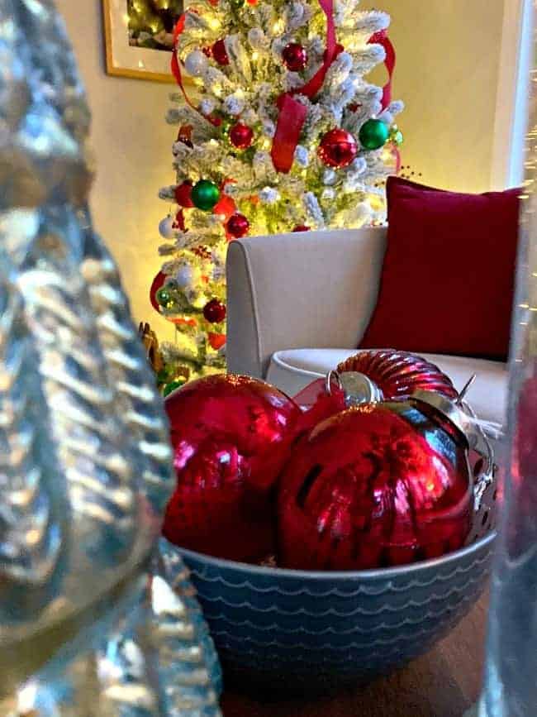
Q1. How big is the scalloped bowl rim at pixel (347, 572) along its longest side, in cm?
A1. ~13.8 cm

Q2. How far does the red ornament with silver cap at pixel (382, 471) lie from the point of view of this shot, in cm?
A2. ~48.0 cm

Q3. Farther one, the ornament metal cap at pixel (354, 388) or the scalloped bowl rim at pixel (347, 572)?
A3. the ornament metal cap

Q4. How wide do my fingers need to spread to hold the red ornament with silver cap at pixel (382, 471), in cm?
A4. ~8.5 cm

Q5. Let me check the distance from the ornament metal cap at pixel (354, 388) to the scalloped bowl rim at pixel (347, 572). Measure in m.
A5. ~0.110 m

